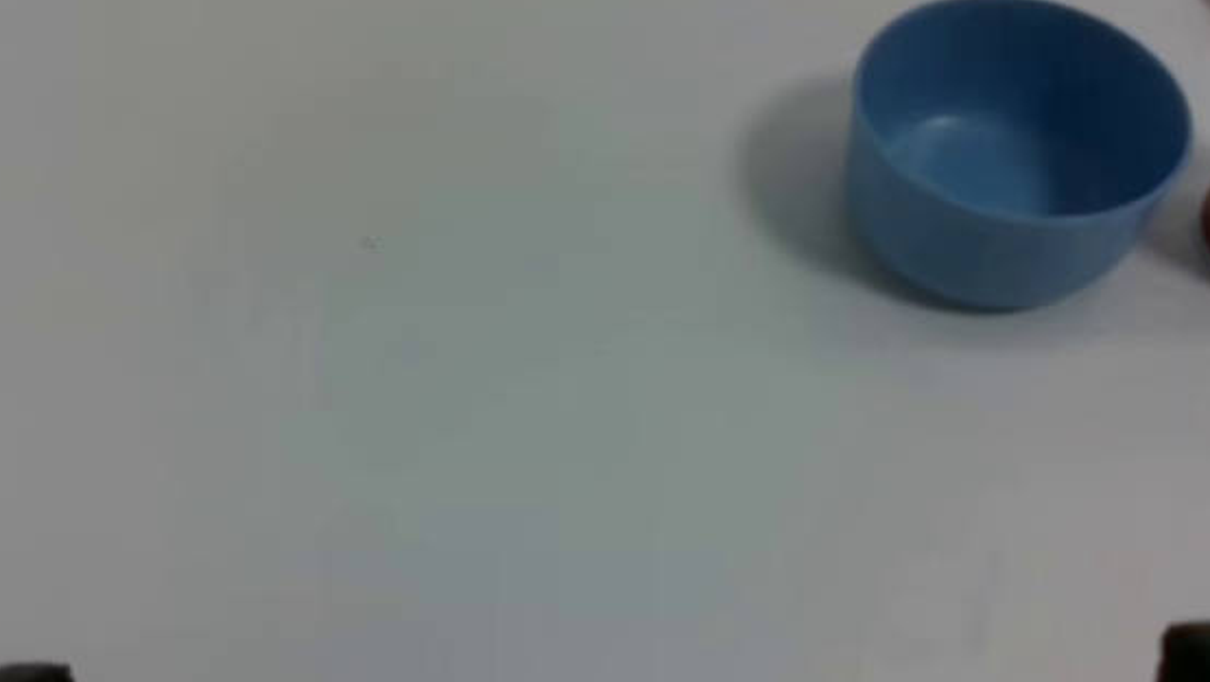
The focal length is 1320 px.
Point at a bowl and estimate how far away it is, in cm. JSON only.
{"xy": [1018, 151], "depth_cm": 50.3}
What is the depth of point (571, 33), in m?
0.563
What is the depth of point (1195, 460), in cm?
42.4
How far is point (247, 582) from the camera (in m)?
0.387
